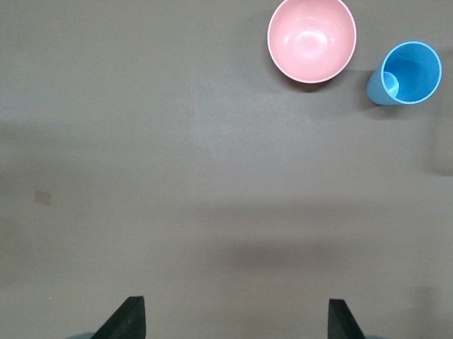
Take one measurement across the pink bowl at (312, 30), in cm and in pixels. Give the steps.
True size ≈ 13.4 cm
Edge pixels: (268, 40), (355, 40)
Apparent size = 355 - 268 = 87 px
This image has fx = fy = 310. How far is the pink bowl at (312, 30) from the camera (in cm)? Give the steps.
Distance from the camera = focal length × true size / apparent size = 310 × 13.4 / 87 = 47.7 cm
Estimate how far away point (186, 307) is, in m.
0.589
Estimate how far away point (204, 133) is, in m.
0.544
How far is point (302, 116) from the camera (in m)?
0.538
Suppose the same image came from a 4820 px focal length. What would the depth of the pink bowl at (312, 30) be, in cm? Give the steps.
Distance from the camera = focal length × true size / apparent size = 4820 × 13.4 / 87 = 742.4 cm
